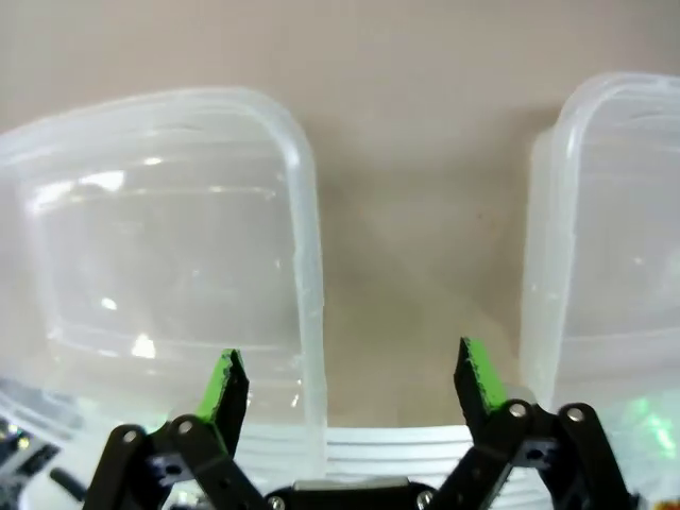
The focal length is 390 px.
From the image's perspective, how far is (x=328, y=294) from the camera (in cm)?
25.4

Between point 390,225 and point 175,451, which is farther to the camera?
point 390,225

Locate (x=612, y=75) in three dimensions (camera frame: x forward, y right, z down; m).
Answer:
(0.192, 0.180, -0.125)

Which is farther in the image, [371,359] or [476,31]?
[371,359]

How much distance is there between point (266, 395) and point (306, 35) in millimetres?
260

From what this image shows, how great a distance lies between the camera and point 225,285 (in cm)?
26.4

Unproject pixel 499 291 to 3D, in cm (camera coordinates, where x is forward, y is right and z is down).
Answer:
(23.5, 10.0, 1.9)

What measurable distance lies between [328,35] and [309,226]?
4.96 inches

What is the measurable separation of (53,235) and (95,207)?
0.069 metres

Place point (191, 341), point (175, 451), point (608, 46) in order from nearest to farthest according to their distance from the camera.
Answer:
point (175, 451), point (608, 46), point (191, 341)

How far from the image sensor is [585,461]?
7.1cm

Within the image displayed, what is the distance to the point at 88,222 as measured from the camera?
0.902 ft

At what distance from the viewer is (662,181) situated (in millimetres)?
201

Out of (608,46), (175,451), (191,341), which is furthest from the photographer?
(191,341)

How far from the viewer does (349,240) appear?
0.244 meters

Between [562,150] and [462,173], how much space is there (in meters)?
0.069

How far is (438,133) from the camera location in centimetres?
22.0

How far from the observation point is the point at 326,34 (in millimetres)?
217

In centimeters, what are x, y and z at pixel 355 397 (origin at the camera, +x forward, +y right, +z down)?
(27.1, 0.8, 9.9)

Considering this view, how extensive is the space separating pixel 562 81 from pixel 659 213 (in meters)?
0.116

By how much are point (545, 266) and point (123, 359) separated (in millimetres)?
349

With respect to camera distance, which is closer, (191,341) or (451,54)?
(451,54)

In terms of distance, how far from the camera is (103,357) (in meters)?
0.306
